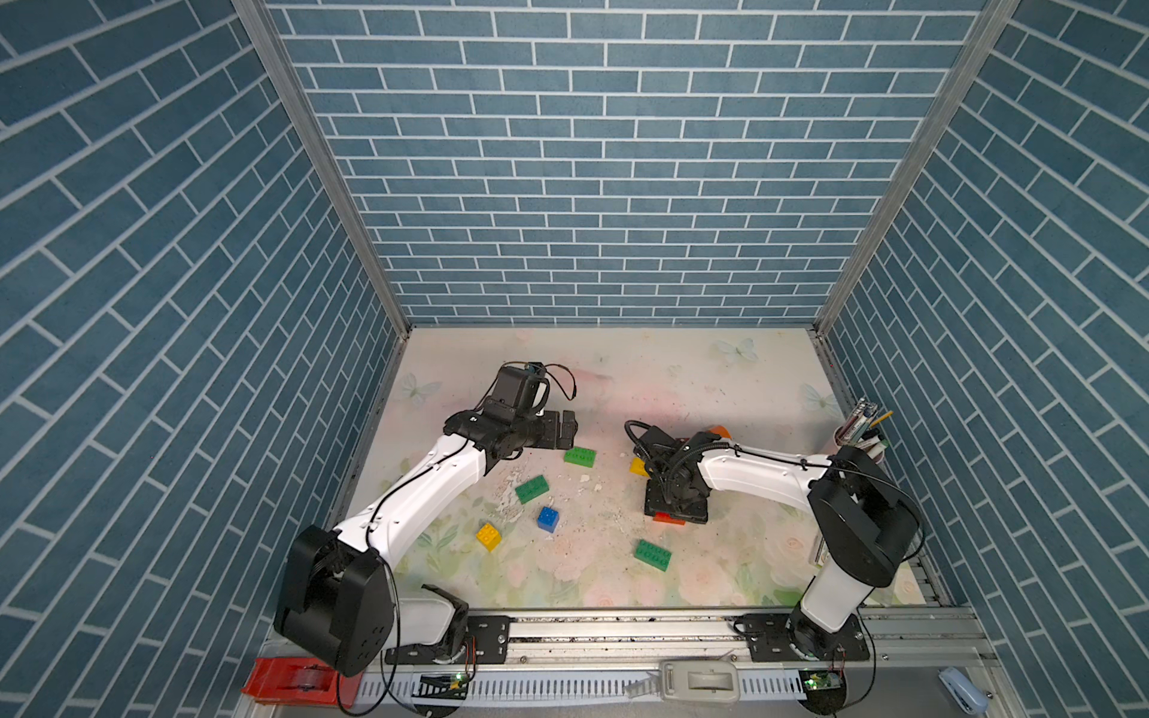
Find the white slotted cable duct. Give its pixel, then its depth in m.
(557, 685), 0.716 m
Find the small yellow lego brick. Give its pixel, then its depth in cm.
(491, 538), 83.3 cm
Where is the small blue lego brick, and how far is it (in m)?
(548, 519), 0.856 m
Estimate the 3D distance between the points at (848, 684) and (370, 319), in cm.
124.3
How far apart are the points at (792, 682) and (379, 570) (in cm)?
69.1
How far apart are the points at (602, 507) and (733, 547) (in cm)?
26.7
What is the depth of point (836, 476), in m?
0.517
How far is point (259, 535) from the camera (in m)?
0.737
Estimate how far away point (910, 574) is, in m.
0.833
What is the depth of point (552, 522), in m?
0.858
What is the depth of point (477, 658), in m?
0.730
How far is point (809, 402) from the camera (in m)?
1.089
